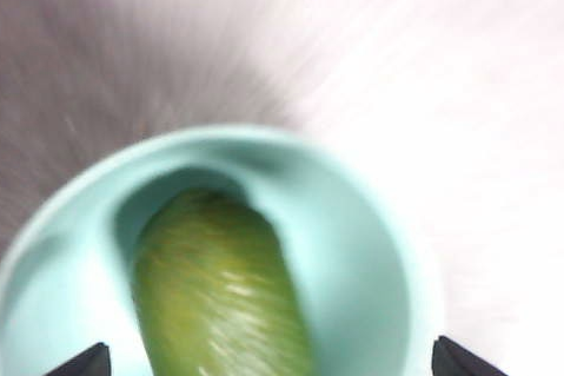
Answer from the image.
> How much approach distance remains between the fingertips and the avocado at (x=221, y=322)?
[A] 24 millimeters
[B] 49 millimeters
A
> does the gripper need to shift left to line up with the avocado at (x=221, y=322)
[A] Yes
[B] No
A
